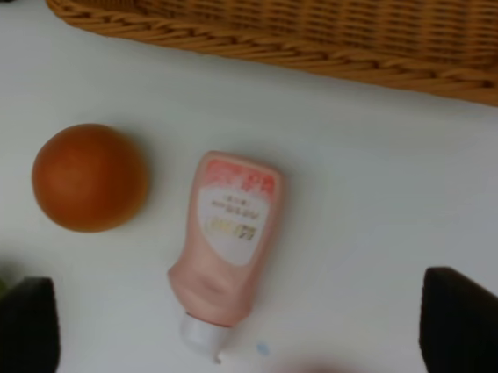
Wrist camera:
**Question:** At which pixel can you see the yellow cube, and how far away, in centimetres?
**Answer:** No yellow cube visible.

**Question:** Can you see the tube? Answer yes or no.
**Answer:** Yes.

